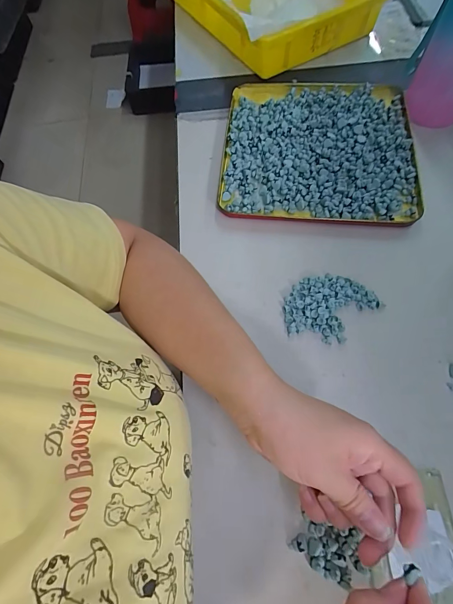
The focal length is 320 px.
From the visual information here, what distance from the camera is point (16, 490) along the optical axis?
0.151 metres

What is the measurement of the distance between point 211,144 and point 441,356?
0.383 m

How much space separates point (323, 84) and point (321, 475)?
0.495m

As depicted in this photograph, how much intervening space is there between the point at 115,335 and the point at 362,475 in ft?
0.672

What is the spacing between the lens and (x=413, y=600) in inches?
6.69

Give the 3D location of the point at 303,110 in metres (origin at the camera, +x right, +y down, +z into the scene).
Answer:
(0.108, -0.268, 0.451)

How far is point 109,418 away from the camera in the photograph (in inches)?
7.83

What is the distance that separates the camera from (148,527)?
0.651 feet

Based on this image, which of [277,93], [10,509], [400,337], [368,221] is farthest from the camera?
[277,93]

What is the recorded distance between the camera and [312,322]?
32.9 centimetres

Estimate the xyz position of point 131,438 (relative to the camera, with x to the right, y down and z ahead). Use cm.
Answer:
(-6.2, 8.8, 20.9)

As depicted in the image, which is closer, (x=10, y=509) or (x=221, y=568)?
(x=10, y=509)

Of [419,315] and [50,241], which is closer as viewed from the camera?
[50,241]

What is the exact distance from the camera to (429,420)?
11.57 inches

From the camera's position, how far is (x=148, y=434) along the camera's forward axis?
21.7 cm

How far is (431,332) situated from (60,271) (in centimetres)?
34.3

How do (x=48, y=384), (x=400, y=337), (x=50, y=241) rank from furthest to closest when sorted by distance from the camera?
1. (x=400, y=337)
2. (x=50, y=241)
3. (x=48, y=384)

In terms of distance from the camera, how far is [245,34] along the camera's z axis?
0.473 meters

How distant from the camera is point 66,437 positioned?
0.595 feet

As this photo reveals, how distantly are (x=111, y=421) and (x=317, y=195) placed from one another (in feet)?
1.076

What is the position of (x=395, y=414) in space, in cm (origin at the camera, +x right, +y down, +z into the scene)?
(15.7, 10.4, 29.9)

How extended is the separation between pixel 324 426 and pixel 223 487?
5.14 inches

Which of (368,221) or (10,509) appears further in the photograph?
(368,221)
